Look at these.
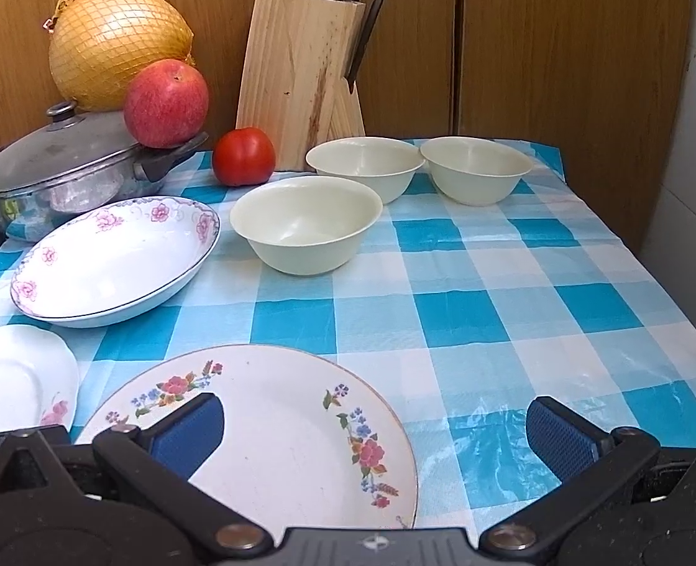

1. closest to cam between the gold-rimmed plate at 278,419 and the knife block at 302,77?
gold-rimmed plate
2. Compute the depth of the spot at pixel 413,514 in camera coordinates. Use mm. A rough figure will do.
180
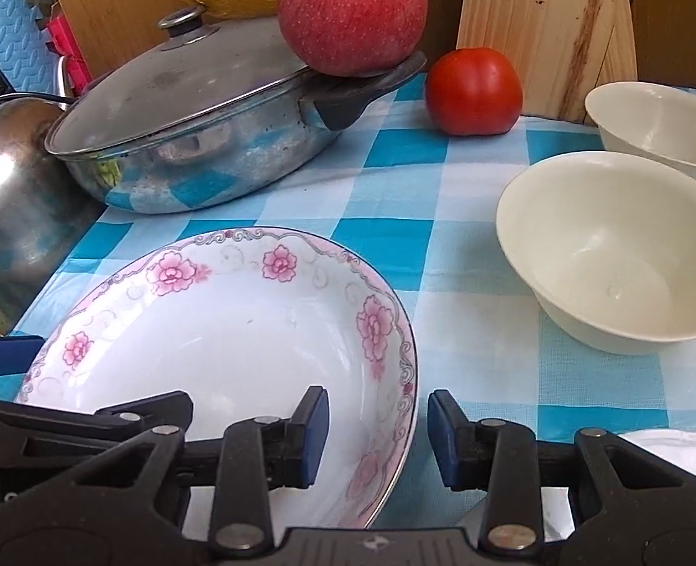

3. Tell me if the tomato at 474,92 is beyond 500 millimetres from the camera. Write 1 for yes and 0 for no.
0
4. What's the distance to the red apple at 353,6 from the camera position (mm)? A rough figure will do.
199
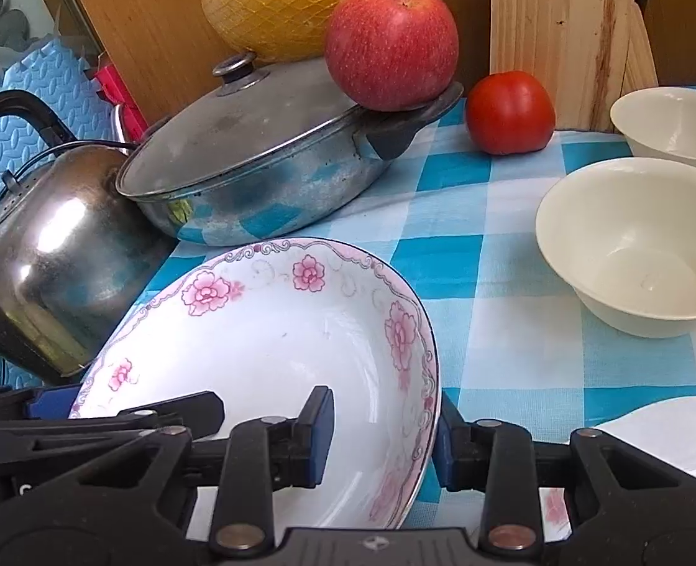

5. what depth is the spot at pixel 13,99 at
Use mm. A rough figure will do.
362
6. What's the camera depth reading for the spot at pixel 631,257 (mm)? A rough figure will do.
216
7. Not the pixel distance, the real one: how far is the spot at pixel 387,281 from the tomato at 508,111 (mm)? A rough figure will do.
214
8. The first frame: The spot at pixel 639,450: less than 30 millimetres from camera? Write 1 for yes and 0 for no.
0
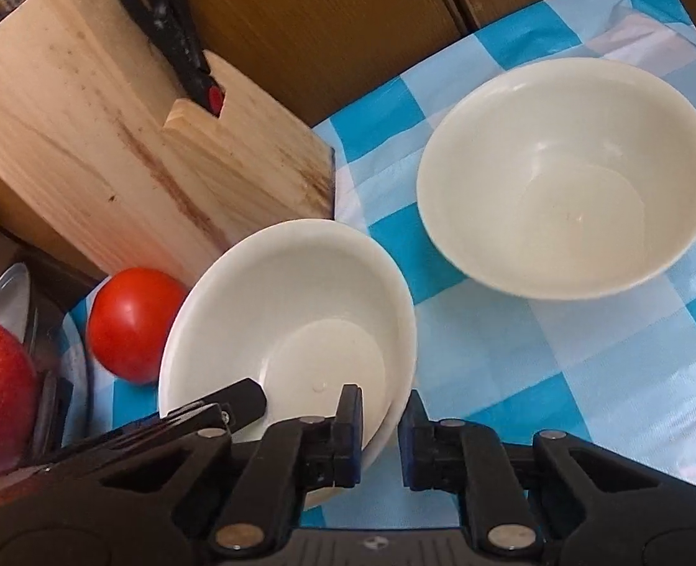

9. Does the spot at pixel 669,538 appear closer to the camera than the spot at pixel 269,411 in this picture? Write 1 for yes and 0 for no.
1
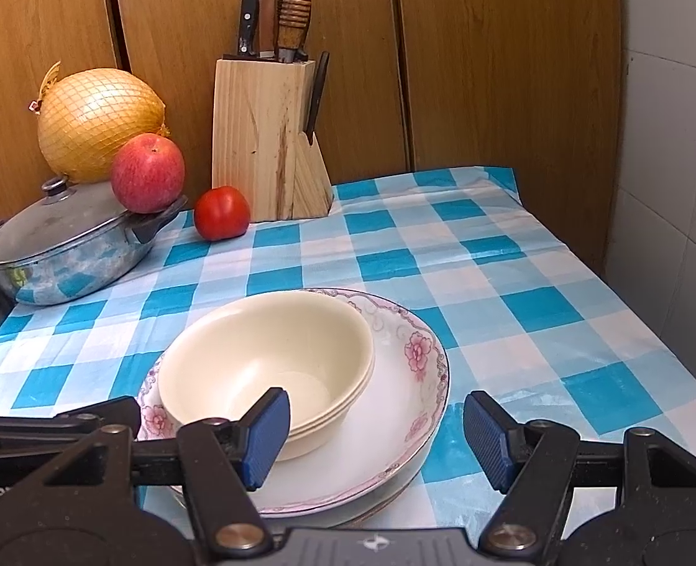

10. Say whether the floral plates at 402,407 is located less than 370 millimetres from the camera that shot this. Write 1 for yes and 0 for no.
1
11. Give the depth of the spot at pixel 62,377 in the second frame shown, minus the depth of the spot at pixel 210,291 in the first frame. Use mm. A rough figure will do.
-162
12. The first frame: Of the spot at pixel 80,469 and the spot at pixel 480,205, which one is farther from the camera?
spot at pixel 480,205
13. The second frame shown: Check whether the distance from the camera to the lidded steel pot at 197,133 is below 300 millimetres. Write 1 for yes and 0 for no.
1
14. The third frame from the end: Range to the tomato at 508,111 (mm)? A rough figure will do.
309
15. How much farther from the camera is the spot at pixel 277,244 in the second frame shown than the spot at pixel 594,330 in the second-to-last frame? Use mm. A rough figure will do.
40
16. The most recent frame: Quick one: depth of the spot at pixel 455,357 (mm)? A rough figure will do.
336
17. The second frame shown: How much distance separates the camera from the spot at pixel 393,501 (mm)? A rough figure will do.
146
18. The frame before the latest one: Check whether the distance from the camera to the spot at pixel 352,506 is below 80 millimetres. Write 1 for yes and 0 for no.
0
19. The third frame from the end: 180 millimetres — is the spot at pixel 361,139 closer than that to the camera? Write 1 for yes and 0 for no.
0
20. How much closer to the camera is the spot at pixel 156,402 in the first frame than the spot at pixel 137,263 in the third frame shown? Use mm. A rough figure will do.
167
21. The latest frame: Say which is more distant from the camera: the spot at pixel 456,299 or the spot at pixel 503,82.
spot at pixel 503,82
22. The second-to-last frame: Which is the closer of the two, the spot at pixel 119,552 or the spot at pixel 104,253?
spot at pixel 119,552
